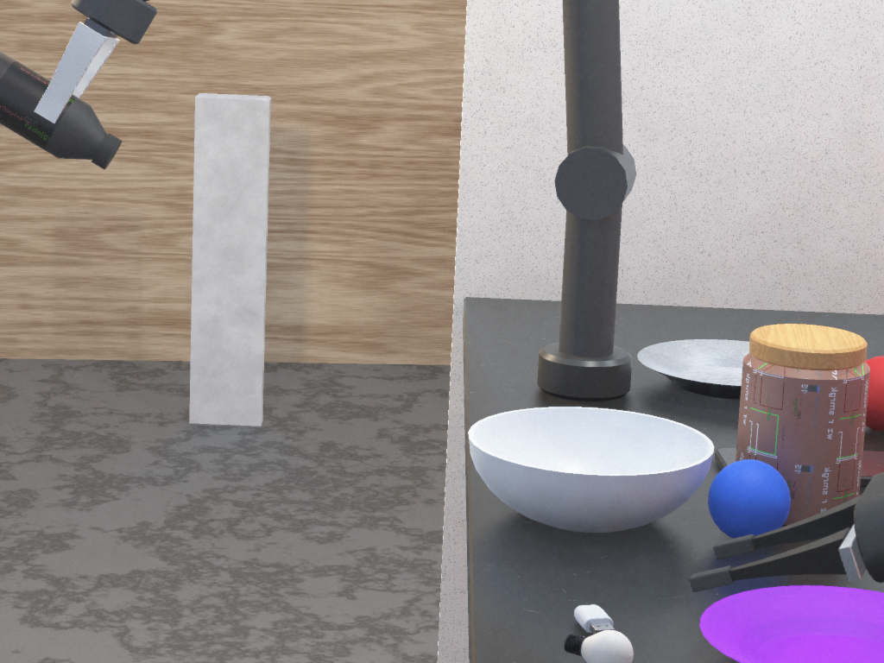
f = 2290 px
1. Quick one: depth of pixel 556,45?
a) 3.7 feet b) 7.4 feet
b)
2. Which one is deeper in the image, pixel 769,76 or the bowl at 593,453?
a) the bowl at 593,453 b) pixel 769,76
b)
3. Work out how far pixel 44,81 is from the camera's viewpoint.
a) 6.6 feet b) 13.8 feet
a)
4. Which is nearer in depth, the plug at 593,619 or the bottle at 59,135?
a) the bottle b) the plug
b)
